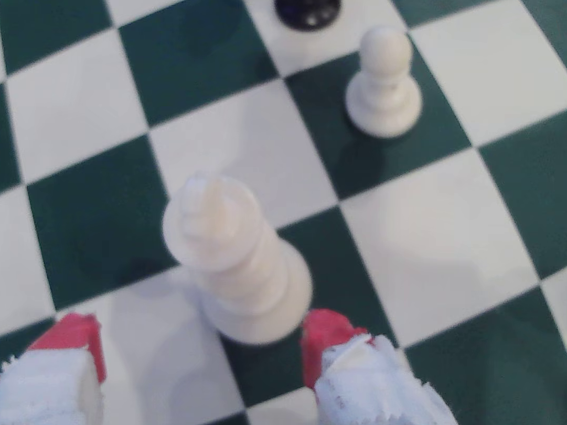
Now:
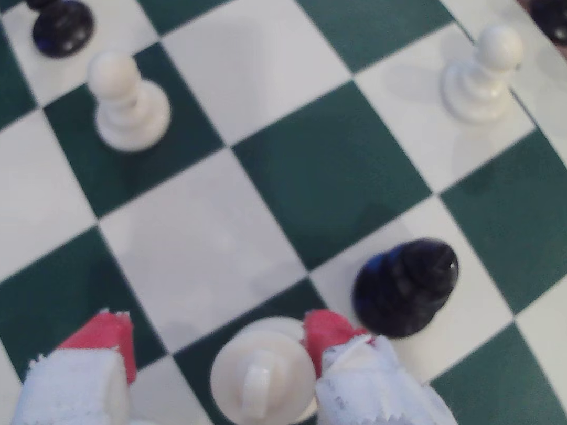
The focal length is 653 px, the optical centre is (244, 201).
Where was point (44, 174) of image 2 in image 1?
[282, 146]
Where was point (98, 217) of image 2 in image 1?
[341, 198]
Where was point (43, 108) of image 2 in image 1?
[285, 79]
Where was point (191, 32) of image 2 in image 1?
[438, 30]
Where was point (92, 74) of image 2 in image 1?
[367, 46]
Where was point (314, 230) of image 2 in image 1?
[548, 240]
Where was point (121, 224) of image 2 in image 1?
[364, 209]
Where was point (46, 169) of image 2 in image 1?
[286, 141]
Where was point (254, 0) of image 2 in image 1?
[495, 11]
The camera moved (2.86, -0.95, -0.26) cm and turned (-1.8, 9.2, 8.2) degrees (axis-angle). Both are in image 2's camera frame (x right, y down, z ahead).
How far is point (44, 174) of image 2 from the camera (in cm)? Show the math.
Same point in image 1: (282, 146)
Lens distortion: too large to triangulate
Depth ≈ 13.9 cm
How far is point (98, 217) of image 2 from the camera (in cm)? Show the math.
Same point in image 1: (341, 198)
Lens distortion: small
Without the rotation = (341, 198) rotated by (1.8, -9.2, -8.2) degrees = (233, 171)
Shift in x = 233 − 98 = 135 px
Pixels from centre = 233 − 244 = -11 px
Depth = (focal length × move right − pixels from centre × move ahead) / shift = (653 × 2.86 − (-11) × (-0.26)) / 135 = (1867.58 − 2.86) / 135 = 1864.72 / 135 = 13.8 cm
